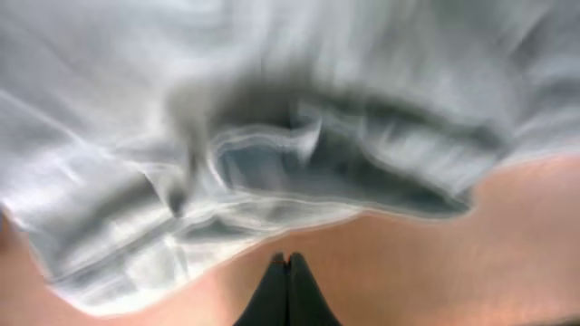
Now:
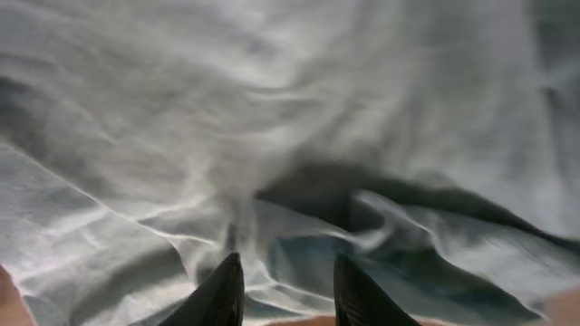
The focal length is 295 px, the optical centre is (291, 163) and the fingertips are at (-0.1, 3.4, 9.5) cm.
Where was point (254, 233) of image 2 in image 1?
[211, 152]
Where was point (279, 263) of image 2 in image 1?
[234, 174]
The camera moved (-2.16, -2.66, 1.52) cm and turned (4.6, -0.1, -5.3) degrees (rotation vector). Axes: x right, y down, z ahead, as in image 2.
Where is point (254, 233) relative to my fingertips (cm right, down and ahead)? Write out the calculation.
Match in image 1: (211, 152)
Lens distortion: small
Without the rotation = (211, 152) rotated by (-4.6, 0.1, 5.3) degrees = (212, 168)
Disparity in y = 168 − 233 = -65 px
Pixels from centre = 168 − 163 = 5 px
Depth = (focal length × move down − pixels from centre × move ahead) / disparity = (295 × (-2.66) − 5 × 1.52) / (-65) = (-784.7 − 7.6) / (-65) = -792.3 / (-65) = 12.2 cm
Right of the camera = (x − centre x) × depth / focal length = (254 − 291) × 12.2 / 295 = -1.5 cm
Down from the camera = (y − centre y) × depth / focal length = (233 − 163) × 12.2 / 295 = 2.9 cm
Offset = (right, down, depth) − fingertips = (-1.5, 2.9, 12.2) − (-0.1, 3.4, 9.5) = (-1.4, -0.5, 2.7) cm
If I closed now, would that point be between the fingertips? no
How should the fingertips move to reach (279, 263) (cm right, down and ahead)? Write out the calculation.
Match in image 1: (234, 174)
Lens distortion: small
Without the rotation = (234, 174) rotated by (-4.6, 0.1, 5.3) degrees = (232, 192)
Disparity in y = 192 − 263 = -71 px
Pixels from centre = 192 − 163 = 29 px
Depth = (focal length × move down − pixels from centre × move ahead) / disparity = (295 × (-2.66) − 29 × 1.52) / (-71) = (-784.7 − 44.08) / (-71) = -828.78 / (-71) = 11.7 cm
Right of the camera = (x − centre x) × depth / focal length = (279 − 291) × 11.7 / 295 = -0.5 cm
Down from the camera = (y − centre y) × depth / focal length = (263 − 163) × 11.7 / 295 = 4.0 cm
Offset = (right, down, depth) − fingertips = (-0.5, 4.0, 11.7) − (-0.1, 3.4, 9.5) = (-0.4, 0.6, 2.2) cm
If I closed now, would that point be between the fingertips? no
